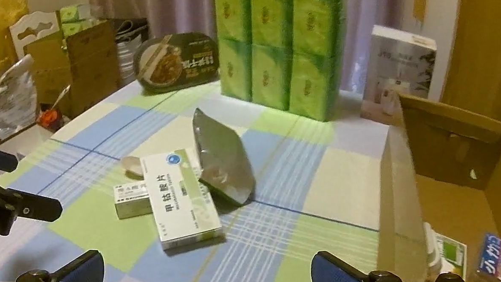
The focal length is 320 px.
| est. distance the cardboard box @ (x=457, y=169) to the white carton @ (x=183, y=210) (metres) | 0.430 |
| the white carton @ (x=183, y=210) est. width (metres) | 0.069 |
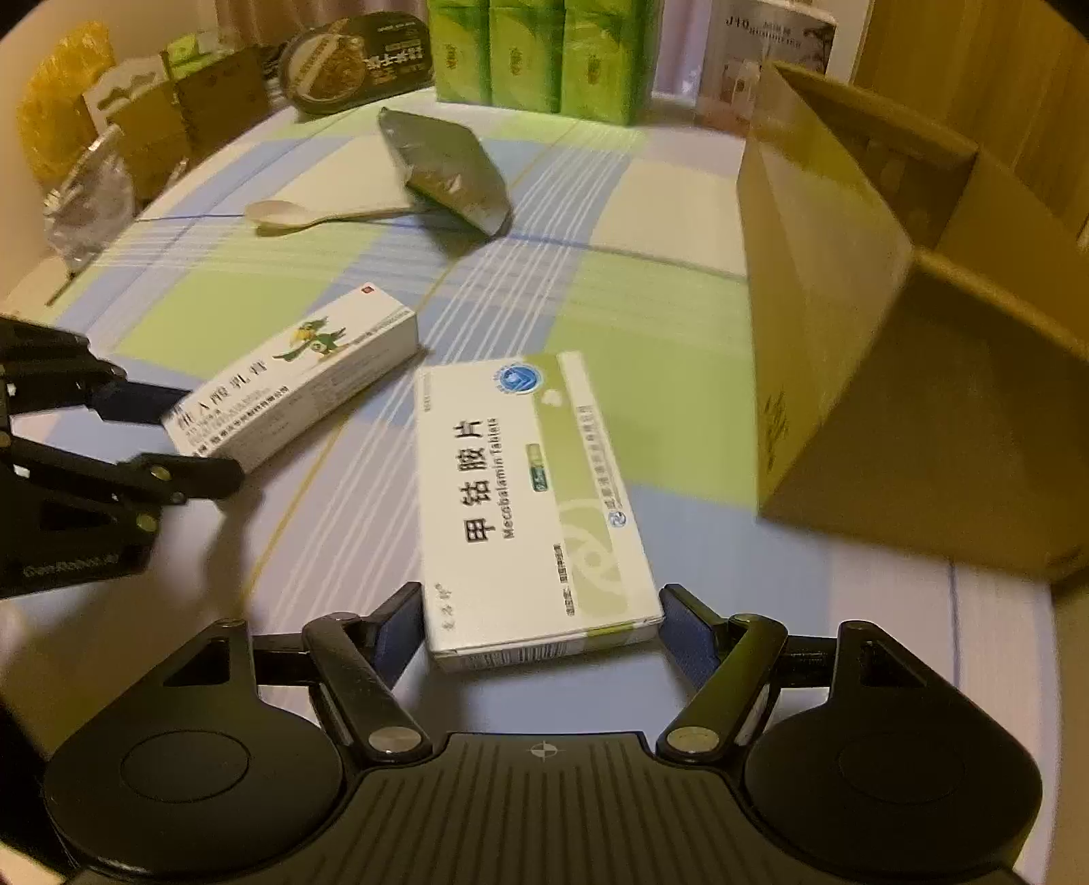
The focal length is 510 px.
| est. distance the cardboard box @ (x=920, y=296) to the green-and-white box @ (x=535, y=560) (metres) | 0.125 |
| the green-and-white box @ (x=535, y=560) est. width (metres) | 0.060 |
